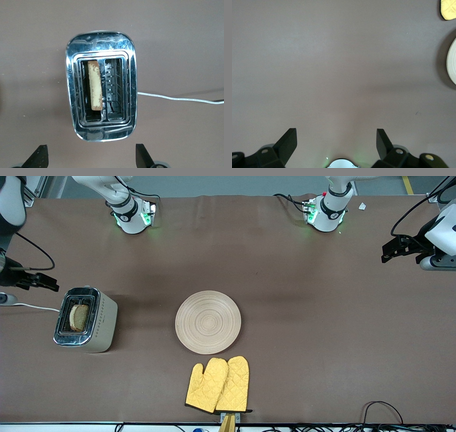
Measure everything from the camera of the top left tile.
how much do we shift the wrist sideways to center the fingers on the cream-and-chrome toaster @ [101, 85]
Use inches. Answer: 0.5 to the right
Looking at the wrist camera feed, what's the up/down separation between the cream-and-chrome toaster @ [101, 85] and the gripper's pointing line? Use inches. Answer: 2.2 up
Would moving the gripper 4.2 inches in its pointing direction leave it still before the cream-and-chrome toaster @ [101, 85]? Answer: yes
